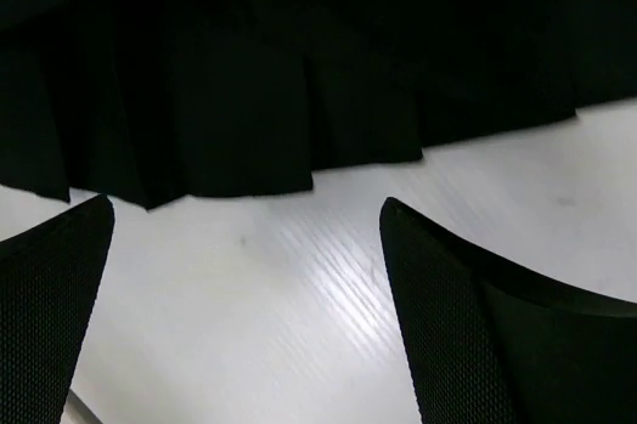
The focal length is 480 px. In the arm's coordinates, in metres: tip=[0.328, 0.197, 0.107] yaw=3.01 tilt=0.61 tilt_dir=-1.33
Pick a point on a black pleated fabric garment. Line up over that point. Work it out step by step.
Black pleated fabric garment: at (157, 30)
Spot straight below the gripper: (296, 133)
Offset right in the picture: about -0.072 m
Offset up in the picture: about 0.046 m
Picture right, in the arm's axes = (cos(yaw), sin(yaw)) = (cos(3.01), sin(3.01)) = (-0.991, 0.131)
Picture up, in the arm's axes = (-sin(yaw), cos(yaw)) = (-0.131, -0.991)
Move = offset right * picture right + offset up * picture up = -0.072 * (-0.991, 0.131) + 0.046 * (-0.131, -0.991) = (0.065, -0.055) m
Goal = tip + move = (0.328, 0.197) + (0.065, -0.055) = (0.393, 0.142) m
Length of the move = sqrt(0.065^2 + (-0.055)^2) = 0.085 m
Already lined up (within 0.02 m)? 0.085 >= 0.02, so no
